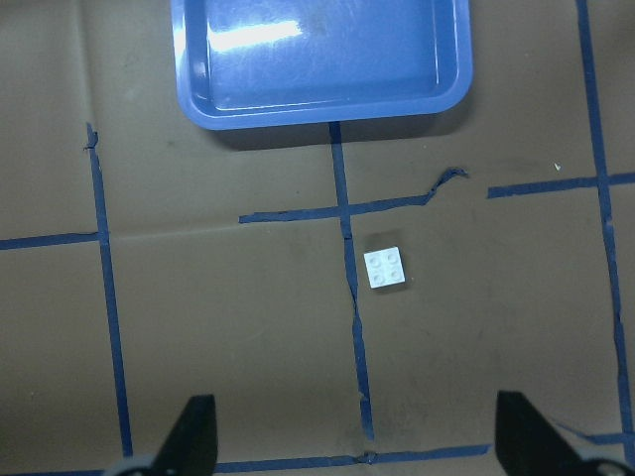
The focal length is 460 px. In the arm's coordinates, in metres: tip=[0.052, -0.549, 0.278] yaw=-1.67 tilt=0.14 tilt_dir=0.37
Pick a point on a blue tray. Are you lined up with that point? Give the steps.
Blue tray: at (261, 61)
Spot straight below the gripper: (352, 308)
Offset right in the picture ≈ -0.084 m
Offset up in the picture ≈ 0.238 m
Picture right, in the arm's axes = (cos(yaw), sin(yaw)) = (cos(-1.67), sin(-1.67)) = (-0.099, -0.995)
Picture up, in the arm's axes = (-sin(yaw), cos(yaw)) = (0.995, -0.099)
Move = offset right × picture right + offset up × picture up = -0.084 × (-0.099, -0.995) + 0.238 × (0.995, -0.099) = (0.245, 0.060) m
Target = tip + move = (0.052, -0.549) + (0.245, 0.060) = (0.297, -0.489) m
Distance to move = √(0.245² + 0.060²) = 0.252 m
Lined up (within 0.02 m)? 0.252 ≥ 0.02, so no
